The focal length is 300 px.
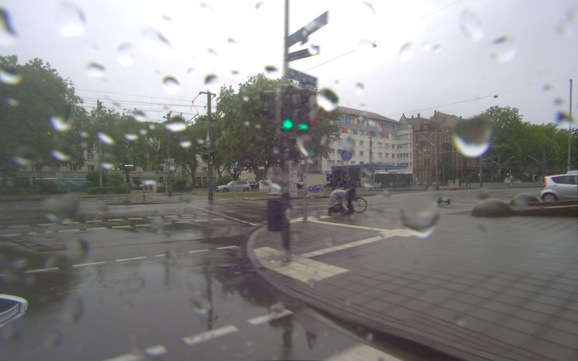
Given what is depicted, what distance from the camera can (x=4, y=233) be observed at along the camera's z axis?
331 inches

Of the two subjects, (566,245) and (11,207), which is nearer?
(566,245)

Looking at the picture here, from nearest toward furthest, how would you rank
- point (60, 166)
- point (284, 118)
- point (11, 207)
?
point (284, 118), point (11, 207), point (60, 166)

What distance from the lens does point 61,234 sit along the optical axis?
8.40 metres

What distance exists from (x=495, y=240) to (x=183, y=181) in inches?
1679

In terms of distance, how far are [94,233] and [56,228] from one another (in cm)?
179

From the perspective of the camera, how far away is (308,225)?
10.0 metres

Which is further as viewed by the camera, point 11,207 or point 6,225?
point 11,207

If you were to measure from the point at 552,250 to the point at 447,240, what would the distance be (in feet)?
5.94

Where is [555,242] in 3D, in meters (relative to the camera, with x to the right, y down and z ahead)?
(5.51, 1.13, 6.11)

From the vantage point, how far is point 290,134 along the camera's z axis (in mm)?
5535

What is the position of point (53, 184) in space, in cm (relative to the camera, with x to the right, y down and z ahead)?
(-3950, -20, 4939)

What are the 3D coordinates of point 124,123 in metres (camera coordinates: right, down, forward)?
(-36.64, -13.29, 65.58)

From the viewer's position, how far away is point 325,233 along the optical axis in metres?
8.50

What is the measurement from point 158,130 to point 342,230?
71.9 meters

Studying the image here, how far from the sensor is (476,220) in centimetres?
955

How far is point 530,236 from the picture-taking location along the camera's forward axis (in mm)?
6795

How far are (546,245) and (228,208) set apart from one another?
13063 mm

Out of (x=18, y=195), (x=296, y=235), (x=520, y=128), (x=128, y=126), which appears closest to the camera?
(x=296, y=235)

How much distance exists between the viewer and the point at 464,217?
10.8 metres

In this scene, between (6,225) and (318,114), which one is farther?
(6,225)

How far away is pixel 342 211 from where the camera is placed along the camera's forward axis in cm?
1247

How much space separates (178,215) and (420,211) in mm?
11162
